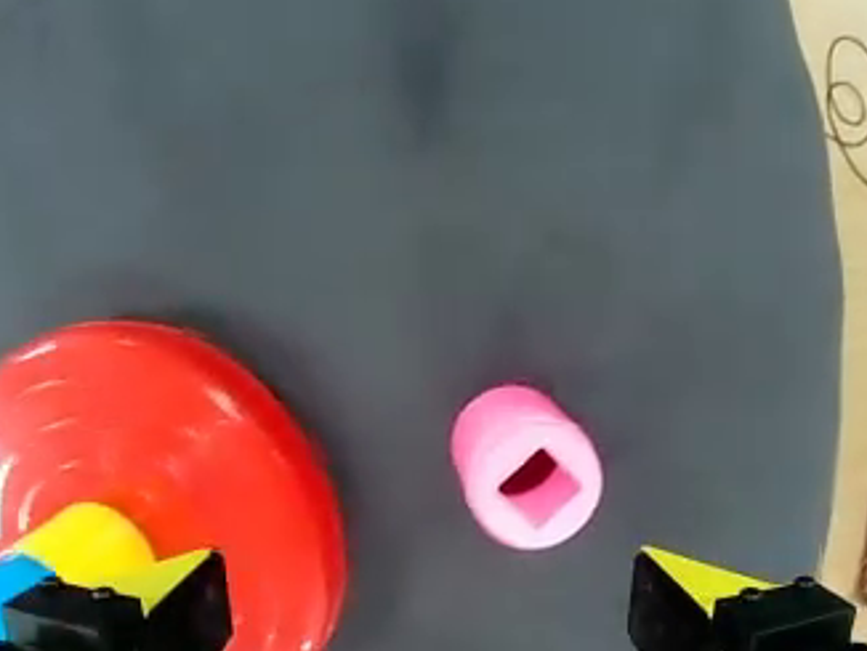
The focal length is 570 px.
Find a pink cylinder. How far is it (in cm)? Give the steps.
Position in the image: (525, 461)
Edges: (474, 515), (570, 419)
Size in the image = sqrt((570 - 474)**2 + (515 - 419)**2) = 136 px
True size ~ 3.5 cm
Depth = focal length * true size / size in the image = 570 * 3.5 / 136 = 14.7 cm
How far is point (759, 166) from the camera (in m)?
0.186
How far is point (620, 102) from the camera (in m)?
0.184
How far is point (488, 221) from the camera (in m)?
0.187
